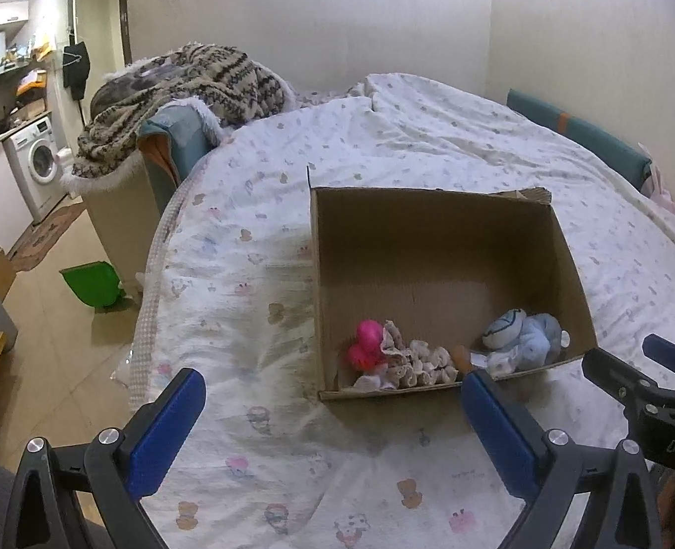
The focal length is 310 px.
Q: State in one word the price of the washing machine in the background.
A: Unknown
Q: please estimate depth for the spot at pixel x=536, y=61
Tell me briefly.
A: Estimated at 107.0 cm.
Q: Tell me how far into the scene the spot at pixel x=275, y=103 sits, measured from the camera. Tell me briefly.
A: Around 93.8 cm.
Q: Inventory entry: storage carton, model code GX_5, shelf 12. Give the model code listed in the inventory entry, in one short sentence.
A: The model code is GX_5.
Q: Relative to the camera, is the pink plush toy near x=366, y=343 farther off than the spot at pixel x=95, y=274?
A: no
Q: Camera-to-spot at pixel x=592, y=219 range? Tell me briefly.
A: Maybe 55.7 cm.
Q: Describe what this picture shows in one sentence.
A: A robot gripper with blue pads reaches over a bed with a patterned sheet, where an open cardboard box holds a few soft items, with a washing machine visible in the background.
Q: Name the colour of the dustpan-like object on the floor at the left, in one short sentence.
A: It is green.
